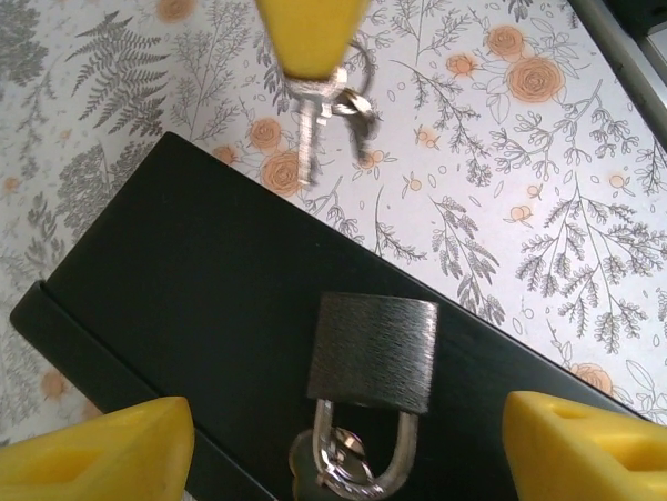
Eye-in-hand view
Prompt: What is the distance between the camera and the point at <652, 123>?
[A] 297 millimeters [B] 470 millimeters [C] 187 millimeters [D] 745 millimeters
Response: A

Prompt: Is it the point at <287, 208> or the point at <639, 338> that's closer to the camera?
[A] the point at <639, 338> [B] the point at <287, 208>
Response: B

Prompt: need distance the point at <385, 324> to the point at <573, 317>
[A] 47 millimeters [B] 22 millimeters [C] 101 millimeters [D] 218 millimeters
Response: D

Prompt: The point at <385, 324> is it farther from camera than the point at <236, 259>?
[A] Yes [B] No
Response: B

